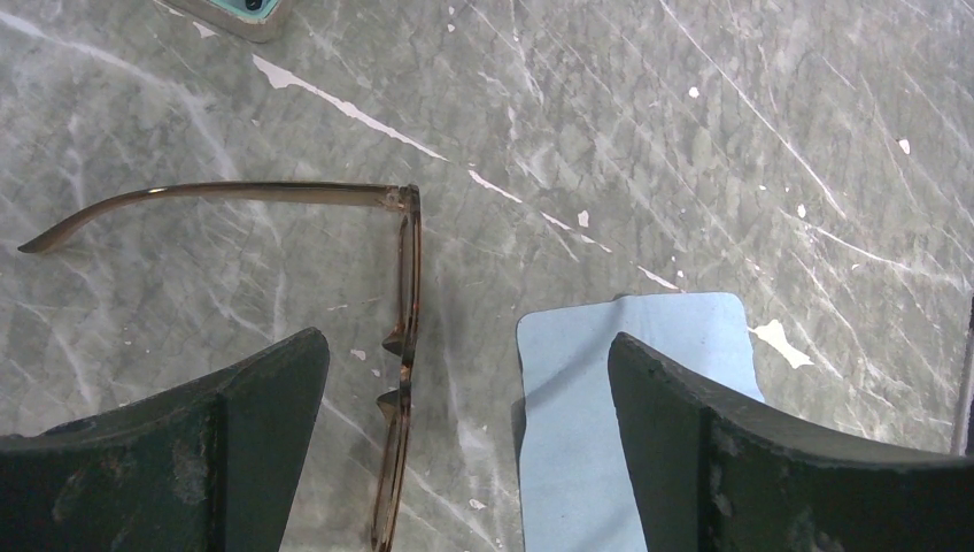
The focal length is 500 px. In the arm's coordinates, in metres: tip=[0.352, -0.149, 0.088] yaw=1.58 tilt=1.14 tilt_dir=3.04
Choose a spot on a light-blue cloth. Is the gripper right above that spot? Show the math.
Light-blue cloth: at (579, 512)
Spot straight below the gripper: (431, 357)
Gap right in the image ≈ 0.069 m
Gap up in the image ≈ -0.068 m
Image right, in the arm's axes = (cos(yaw), sin(yaw)) = (cos(1.58), sin(1.58)) = (-0.009, 1.000)
Image up, in the arm's axes = (-sin(yaw), cos(yaw)) = (-1.000, -0.009)
Move = gap right × image right + gap up × image up = 0.069 × (-0.009, 1.000) + (-0.068) × (-1.000, -0.009) = (0.067, 0.070) m
New position = tip + move = (0.352, -0.149) + (0.067, 0.070) = (0.419, -0.079) m
Distance to move = √(0.067² + 0.070²) = 0.097 m
Lined up (within 0.02 m)? 0.097 ≥ 0.02, so no
